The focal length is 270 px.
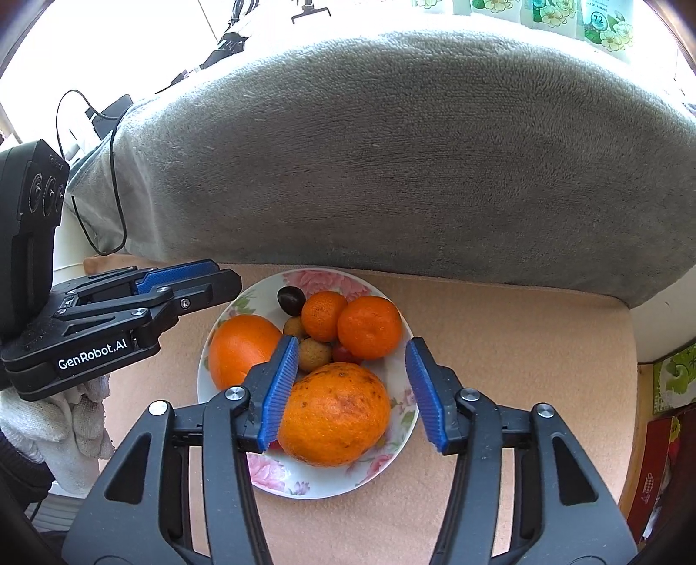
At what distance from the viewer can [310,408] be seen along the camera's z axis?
0.407ft

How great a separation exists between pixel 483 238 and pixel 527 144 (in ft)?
0.24

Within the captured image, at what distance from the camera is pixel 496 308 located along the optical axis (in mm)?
186

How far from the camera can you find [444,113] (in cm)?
8.7

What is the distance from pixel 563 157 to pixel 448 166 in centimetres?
5.7

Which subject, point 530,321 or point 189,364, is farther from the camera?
point 189,364

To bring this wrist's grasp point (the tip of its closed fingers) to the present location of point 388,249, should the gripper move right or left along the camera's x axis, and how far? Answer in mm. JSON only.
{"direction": "right", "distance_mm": 26}

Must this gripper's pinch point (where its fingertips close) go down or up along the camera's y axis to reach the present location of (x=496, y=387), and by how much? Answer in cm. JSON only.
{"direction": "down", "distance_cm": 4.7}

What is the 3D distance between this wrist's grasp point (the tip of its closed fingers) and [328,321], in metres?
0.05

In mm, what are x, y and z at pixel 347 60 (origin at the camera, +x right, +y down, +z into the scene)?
(-1, -82, 79)

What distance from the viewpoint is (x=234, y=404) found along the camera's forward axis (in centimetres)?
6.8

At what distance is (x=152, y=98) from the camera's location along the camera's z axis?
0.413ft

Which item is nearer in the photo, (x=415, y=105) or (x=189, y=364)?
(x=415, y=105)

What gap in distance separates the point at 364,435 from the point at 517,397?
0.399 ft

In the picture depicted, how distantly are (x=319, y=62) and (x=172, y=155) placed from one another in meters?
0.11

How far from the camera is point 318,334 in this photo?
0.603ft

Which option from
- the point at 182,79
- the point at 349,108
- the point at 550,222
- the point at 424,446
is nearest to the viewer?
the point at 349,108

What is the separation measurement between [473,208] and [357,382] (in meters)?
0.11

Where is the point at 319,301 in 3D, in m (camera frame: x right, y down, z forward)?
(-0.021, 0.019, 0.184)

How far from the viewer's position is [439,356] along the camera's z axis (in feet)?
0.61

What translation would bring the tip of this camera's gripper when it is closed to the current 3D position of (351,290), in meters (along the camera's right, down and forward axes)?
(0.000, -0.024, 0.075)

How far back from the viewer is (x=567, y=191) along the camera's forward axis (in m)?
0.09

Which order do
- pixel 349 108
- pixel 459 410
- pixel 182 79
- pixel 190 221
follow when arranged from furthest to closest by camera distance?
1. pixel 182 79
2. pixel 190 221
3. pixel 349 108
4. pixel 459 410

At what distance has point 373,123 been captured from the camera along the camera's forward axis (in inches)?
3.91

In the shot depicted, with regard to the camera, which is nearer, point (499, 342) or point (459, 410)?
point (459, 410)

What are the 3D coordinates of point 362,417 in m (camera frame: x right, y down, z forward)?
(0.006, 0.073, 0.123)

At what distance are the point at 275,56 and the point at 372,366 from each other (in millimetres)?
194
